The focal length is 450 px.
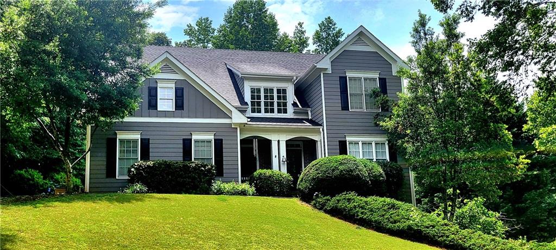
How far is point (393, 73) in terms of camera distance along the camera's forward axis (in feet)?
68.2

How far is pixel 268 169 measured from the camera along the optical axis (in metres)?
19.0

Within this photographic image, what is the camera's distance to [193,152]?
59.6 ft

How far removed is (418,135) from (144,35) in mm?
9976

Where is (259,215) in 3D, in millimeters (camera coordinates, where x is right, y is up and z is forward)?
(-507, -2519, 12625)

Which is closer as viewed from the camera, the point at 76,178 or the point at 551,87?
the point at 551,87

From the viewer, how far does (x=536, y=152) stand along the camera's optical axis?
22.5m

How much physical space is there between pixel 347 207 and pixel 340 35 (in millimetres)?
28962

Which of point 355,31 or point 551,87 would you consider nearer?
point 551,87

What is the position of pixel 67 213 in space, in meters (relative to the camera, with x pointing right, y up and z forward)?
(-5.01, -2.10, 10.76)

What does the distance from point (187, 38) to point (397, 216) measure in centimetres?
3092

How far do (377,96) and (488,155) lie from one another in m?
6.60

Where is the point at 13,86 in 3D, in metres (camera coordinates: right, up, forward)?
(-7.60, 1.11, 13.01)

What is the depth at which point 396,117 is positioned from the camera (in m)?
16.0

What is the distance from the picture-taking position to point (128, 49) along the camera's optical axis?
1534 centimetres

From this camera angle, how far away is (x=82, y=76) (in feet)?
45.1

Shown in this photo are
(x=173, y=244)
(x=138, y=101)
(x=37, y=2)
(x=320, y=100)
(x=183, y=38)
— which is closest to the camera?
(x=173, y=244)

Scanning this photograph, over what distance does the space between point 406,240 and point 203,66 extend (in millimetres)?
14114

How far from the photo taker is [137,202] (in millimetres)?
12812

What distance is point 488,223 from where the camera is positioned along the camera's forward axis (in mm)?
14281

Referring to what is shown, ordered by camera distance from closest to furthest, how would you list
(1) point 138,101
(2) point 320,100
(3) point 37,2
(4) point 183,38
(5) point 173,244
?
(5) point 173,244, (3) point 37,2, (1) point 138,101, (2) point 320,100, (4) point 183,38

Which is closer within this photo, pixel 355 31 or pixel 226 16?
pixel 355 31

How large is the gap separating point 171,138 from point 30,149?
21.4 ft
